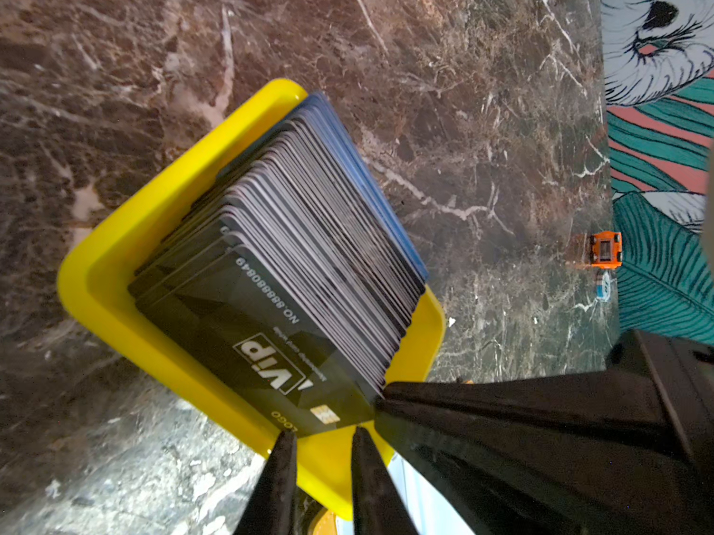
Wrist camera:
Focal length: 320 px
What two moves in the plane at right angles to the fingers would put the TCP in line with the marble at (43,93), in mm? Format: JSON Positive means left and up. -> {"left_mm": 88, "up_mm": 87}
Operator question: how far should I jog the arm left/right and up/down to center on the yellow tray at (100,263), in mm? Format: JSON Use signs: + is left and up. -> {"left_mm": 54, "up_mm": 52}
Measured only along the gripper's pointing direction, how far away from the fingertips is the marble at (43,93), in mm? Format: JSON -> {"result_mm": 55}
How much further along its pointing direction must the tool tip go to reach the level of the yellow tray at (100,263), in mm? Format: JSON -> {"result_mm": 11}
